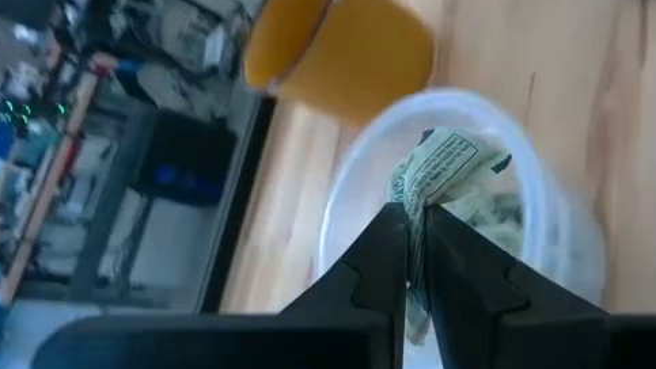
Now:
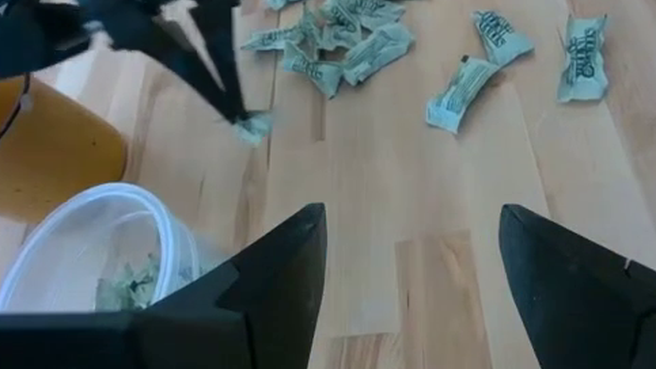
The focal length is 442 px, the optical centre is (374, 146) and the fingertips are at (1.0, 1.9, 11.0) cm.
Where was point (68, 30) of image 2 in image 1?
out of view
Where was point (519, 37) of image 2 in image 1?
out of view
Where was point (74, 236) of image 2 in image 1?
[400, 144]
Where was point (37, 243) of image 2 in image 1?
[364, 149]
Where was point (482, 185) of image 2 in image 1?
out of view
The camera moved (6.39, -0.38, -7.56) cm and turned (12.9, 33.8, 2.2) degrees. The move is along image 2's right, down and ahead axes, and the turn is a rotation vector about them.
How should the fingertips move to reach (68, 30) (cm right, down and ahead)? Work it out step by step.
In image 1: out of view, so can't triangulate
Estimated depth ≈ 22.9 cm
Right of the camera ≈ -16.1 cm
Down from the camera ≈ -6.1 cm
From the fingertips = (right, down, depth) - fingertips = (-16.1, -6.1, 22.9) - (1.0, 1.9, 11.0) = (-17.1, -8.0, 11.9) cm
Between the fingers? no
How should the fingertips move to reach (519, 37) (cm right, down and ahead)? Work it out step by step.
In image 1: out of view, so can't triangulate
Estimated depth ≈ 28.5 cm
Right of the camera = (x - centre x) * depth / focal length = (519 - 374) * 28.5 / 442 = 9.3 cm
Down from the camera = (y - centre y) * depth / focal length = (37 - 146) * 28.5 / 442 = -7.0 cm
From the fingertips = (right, down, depth) - fingertips = (9.3, -7.0, 28.5) - (1.0, 1.9, 11.0) = (8.3, -8.9, 17.5) cm
Between the fingers? no
